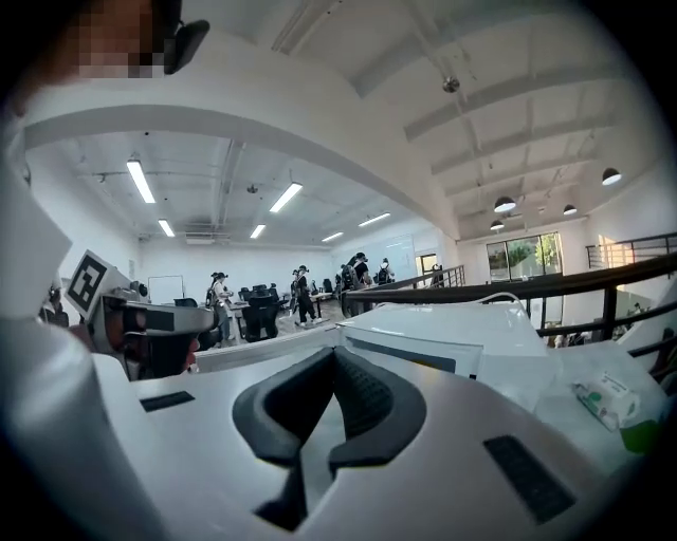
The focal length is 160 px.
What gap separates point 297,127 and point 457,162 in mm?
4260

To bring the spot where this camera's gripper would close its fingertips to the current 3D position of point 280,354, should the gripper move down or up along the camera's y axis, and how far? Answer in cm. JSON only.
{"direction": "down", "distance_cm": 15.2}

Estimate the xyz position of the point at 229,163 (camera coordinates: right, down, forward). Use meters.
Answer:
(-2.013, -1.939, 2.357)

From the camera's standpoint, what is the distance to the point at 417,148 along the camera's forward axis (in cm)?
287.5

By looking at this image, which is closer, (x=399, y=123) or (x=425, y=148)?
(x=399, y=123)

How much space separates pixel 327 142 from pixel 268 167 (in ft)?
8.29

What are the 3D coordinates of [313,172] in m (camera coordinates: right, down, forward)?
(-0.538, -2.195, 3.413)

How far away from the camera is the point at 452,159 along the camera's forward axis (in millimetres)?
3121

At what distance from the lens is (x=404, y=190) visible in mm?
2054

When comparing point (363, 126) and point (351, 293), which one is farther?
point (363, 126)

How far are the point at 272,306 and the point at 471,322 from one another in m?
2.15

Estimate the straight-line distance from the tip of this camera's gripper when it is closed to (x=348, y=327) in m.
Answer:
0.33

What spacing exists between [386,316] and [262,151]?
3.43 m

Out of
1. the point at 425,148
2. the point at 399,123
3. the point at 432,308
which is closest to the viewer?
the point at 432,308

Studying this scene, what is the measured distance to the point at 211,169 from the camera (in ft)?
7.82

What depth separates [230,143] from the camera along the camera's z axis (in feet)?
6.33

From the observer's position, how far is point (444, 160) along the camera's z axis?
320.8cm

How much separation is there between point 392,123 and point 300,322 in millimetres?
4839

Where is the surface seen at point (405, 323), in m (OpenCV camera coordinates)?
(0.167, 0.139, 0.359)

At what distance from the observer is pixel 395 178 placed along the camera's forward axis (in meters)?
1.89

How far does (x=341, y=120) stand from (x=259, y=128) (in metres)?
0.93

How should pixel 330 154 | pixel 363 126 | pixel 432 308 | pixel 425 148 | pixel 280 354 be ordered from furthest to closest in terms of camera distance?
1. pixel 425 148
2. pixel 363 126
3. pixel 330 154
4. pixel 432 308
5. pixel 280 354

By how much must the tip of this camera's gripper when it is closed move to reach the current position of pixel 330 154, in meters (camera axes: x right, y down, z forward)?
(-0.045, -1.003, 1.092)

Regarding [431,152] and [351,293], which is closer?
[351,293]

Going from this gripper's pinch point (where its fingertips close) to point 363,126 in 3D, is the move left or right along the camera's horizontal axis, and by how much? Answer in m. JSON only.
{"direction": "right", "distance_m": 0.329}

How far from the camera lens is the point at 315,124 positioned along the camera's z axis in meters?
1.06

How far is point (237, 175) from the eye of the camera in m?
2.92
